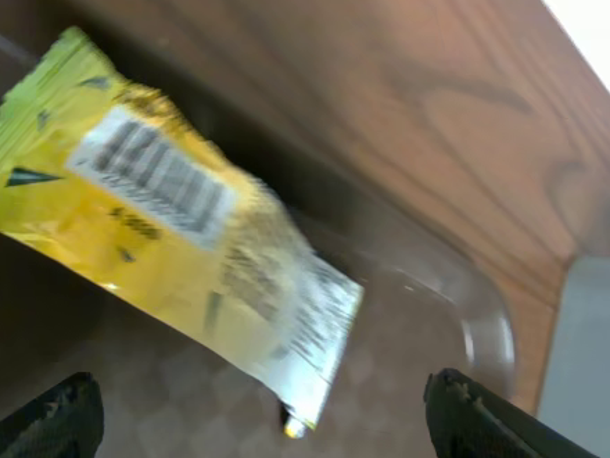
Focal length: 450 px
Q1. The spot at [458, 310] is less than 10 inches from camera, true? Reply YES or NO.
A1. YES

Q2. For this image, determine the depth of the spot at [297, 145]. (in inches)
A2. approx. 6.3 inches

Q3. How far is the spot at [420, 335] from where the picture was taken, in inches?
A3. approx. 7.7 inches

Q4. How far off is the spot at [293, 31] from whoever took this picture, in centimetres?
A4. approx. 15.8 centimetres

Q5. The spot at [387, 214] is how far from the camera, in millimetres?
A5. approx. 178 millimetres

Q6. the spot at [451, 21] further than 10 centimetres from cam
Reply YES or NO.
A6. YES

